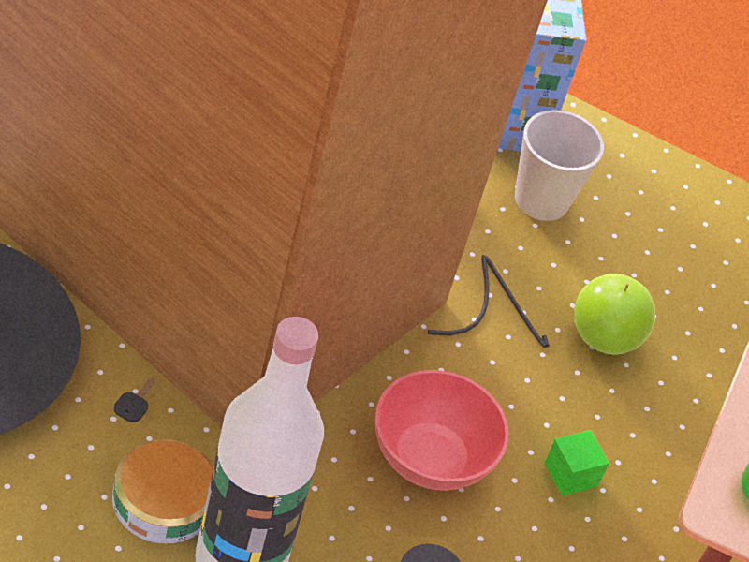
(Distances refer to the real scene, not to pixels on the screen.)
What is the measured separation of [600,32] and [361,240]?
172.5cm

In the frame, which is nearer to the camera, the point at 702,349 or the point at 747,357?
the point at 747,357

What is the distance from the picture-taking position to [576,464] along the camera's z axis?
67.08 inches

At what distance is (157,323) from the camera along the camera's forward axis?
5.543 ft

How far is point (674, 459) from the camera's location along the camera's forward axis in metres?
1.773

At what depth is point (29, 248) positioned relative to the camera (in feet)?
5.843

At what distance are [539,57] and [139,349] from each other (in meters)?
0.480

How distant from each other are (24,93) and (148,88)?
6.94 inches

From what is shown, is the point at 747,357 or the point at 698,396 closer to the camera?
the point at 747,357

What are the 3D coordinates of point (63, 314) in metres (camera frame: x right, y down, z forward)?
(-0.272, 0.029, 1.729)

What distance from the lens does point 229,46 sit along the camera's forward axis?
4.658ft

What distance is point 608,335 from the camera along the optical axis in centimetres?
179.4

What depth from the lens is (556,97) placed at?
192.9cm

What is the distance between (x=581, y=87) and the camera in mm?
3127

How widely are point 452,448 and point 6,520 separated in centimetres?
39.1

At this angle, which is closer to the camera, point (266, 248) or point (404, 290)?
point (266, 248)

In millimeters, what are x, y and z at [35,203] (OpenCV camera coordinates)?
(-297, -68, 1732)
